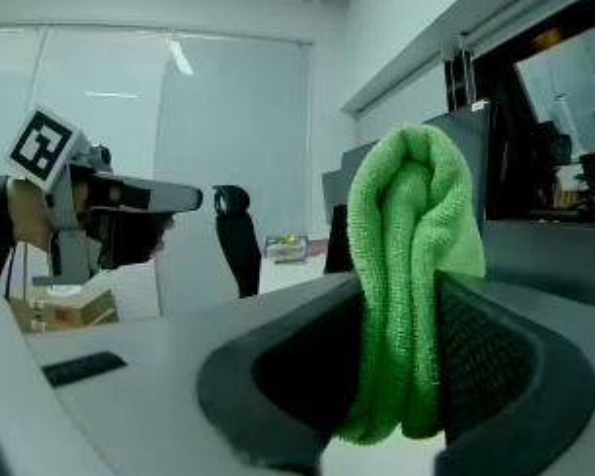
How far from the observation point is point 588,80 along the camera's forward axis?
0.53 metres

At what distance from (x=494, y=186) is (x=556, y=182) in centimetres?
28.1

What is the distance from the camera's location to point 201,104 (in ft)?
7.12

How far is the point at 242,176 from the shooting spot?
7.585 ft

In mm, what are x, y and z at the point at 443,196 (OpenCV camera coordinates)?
(49, -12, 94)

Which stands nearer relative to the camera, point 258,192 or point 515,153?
point 515,153

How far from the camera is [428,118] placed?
1.25 meters

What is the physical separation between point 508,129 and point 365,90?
1085mm

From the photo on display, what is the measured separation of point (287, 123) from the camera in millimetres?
2283

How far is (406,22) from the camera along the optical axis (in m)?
1.05

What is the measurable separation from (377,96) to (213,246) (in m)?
1.63

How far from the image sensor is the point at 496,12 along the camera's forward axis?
0.68 m

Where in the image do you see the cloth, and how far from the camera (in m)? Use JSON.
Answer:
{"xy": [410, 264], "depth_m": 0.100}

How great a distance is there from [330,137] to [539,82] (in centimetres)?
175.5

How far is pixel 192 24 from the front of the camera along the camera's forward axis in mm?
2024

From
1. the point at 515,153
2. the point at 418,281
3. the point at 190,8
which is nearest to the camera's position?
the point at 418,281

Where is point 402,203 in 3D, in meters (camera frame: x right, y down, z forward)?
(0.036, -0.011, 0.099)

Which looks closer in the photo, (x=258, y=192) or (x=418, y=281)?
(x=418, y=281)
